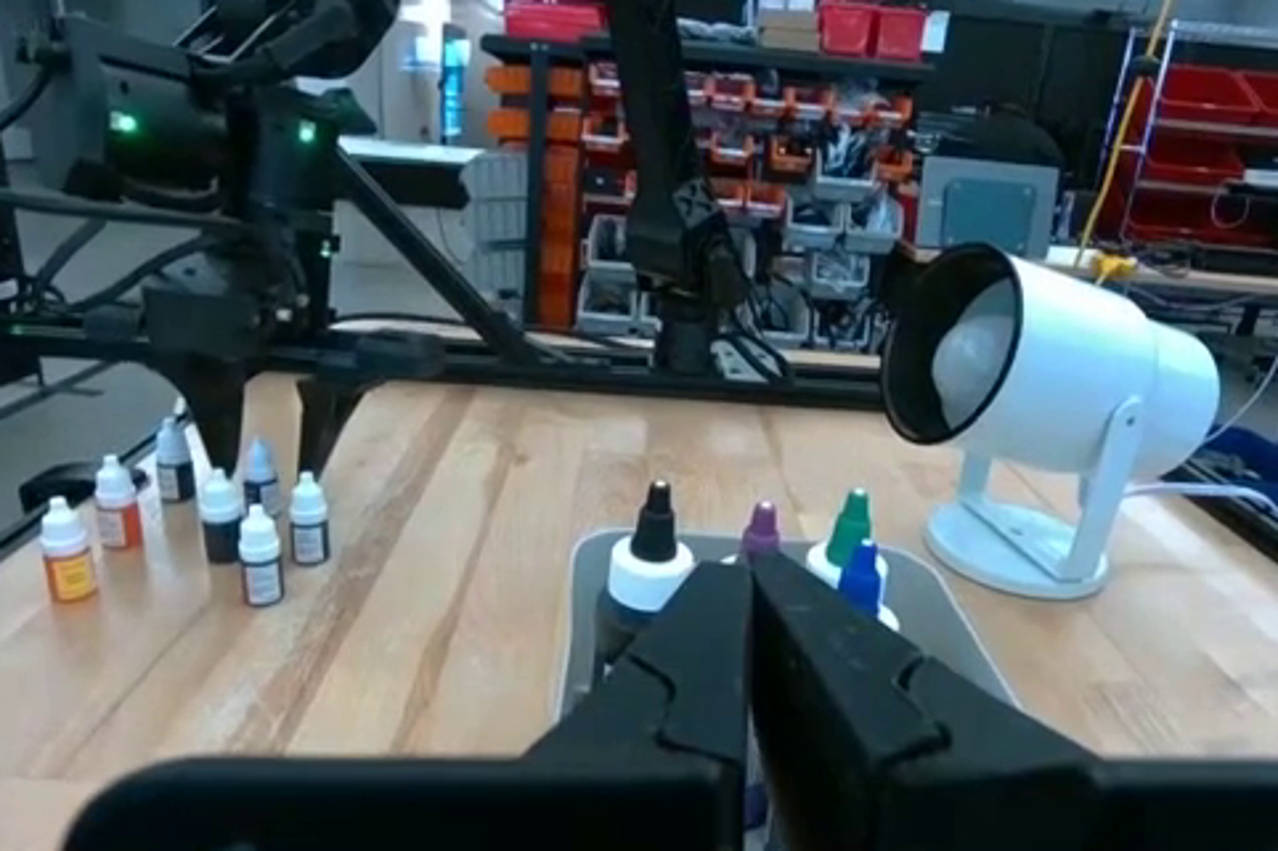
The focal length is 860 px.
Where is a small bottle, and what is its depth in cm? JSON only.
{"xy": [64, 547], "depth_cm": 38.9}
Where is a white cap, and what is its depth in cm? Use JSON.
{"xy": [218, 499], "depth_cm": 42.9}
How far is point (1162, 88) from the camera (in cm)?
375.3
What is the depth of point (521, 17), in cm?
245.9
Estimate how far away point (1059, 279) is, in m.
0.434
